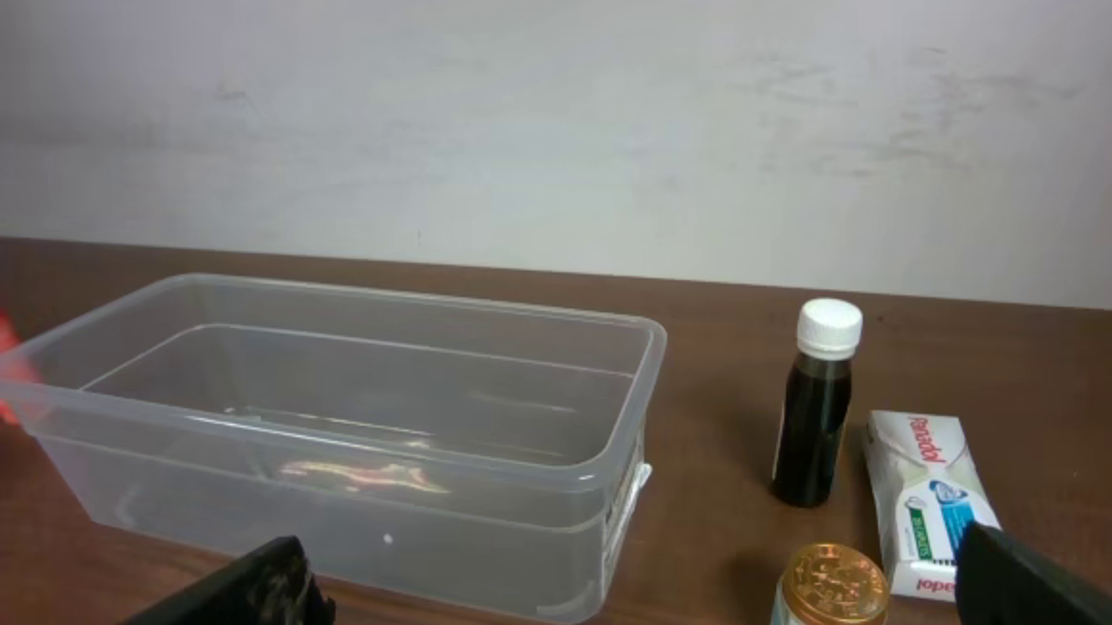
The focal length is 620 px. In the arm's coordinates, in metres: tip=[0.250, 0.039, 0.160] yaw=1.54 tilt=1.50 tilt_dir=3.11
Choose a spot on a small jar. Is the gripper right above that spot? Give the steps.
Small jar: pixel (833, 595)
Going straight down, the gripper lands: below the image
Gap right in the image: about 0.083 m
Gap up in the image: about 0.092 m
Image right, in the arm's axes = (cos(yaw), sin(yaw)) = (cos(1.54), sin(1.54)) = (0.031, 1.000)
Image up, in the arm's axes = (-sin(yaw), cos(yaw)) = (-1.000, 0.031)
Move = gap right * image right + gap up * image up = 0.083 * (0.031, 1.000) + 0.092 * (-1.000, 0.031) = (-0.089, 0.086) m
Target = tip + move = (0.250, 0.039) + (-0.089, 0.086) = (0.161, 0.125) m
Length of the move = sqrt((-0.089)^2 + 0.086^2) = 0.124 m
Lined up (within 0.02 m)? 0.124 >= 0.02, so no
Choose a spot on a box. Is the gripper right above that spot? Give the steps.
Box: pixel (930, 499)
Going straight down, the gripper lands: below the image
Gap right in the image: about 0.157 m
Gap up in the image: about 0.166 m
Image right, in the arm's axes = (cos(yaw), sin(yaw)) = (cos(1.54), sin(1.54)) = (0.031, 1.000)
Image up, in the arm's axes = (-sin(yaw), cos(yaw)) = (-1.000, 0.031)
Move = gap right * image right + gap up * image up = 0.157 * (0.031, 1.000) + 0.166 * (-1.000, 0.031) = (-0.161, 0.162) m
Target = tip + move = (0.250, 0.039) + (-0.161, 0.162) = (0.089, 0.201) m
Length of the move = sqrt((-0.161)^2 + 0.162^2) = 0.228 m
Lined up (within 0.02 m)? 0.228 >= 0.02, so no
